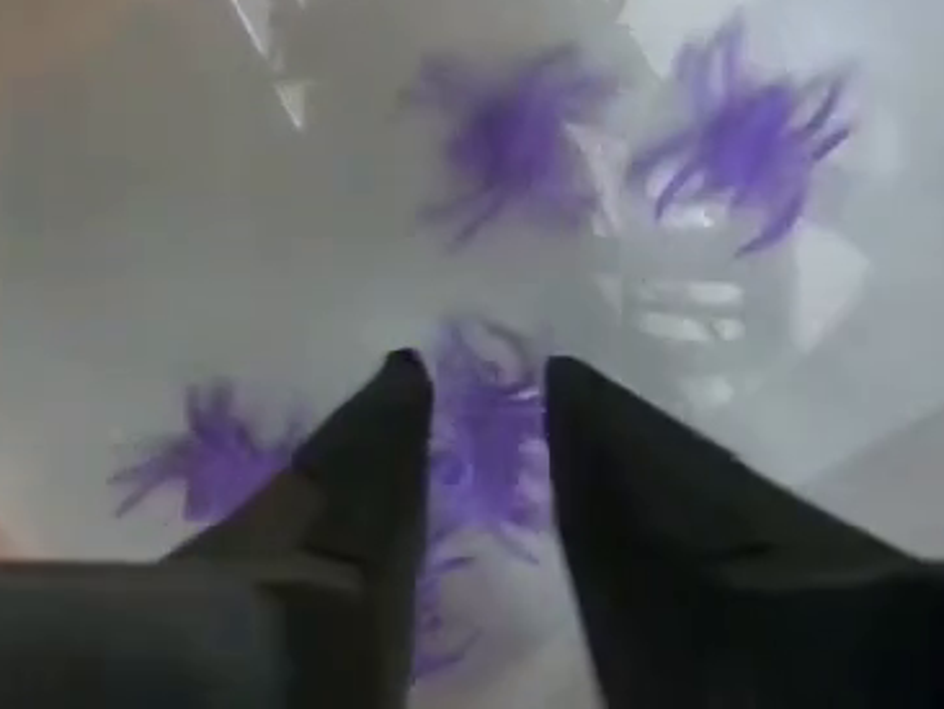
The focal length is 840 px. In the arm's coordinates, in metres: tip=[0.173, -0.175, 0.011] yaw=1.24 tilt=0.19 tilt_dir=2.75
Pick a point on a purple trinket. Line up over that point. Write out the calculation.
Purple trinket: pixel (486, 372)
Going straight down, the gripper lands at: (481, 343)
Gap right in the image ≈ 0.001 m
Gap up in the image ≈ -0.005 m
Image right, in the arm's axes = (cos(yaw), sin(yaw)) = (cos(1.24), sin(1.24)) = (0.325, 0.946)
Image up, in the arm's axes = (-sin(yaw), cos(yaw)) = (-0.946, 0.325)
Move = gap right × image right + gap up × image up = 0.001 × (0.325, 0.946) + (-0.005) × (-0.946, 0.325) = (0.005, -0.001) m
Target = tip + move = (0.173, -0.175) + (0.005, -0.001) = (0.178, -0.176) m
Distance to move = √(0.005² + (-0.001)²) = 0.005 m
Lined up before the move (within 0.02 m)? 0.005 < 0.02, so yes
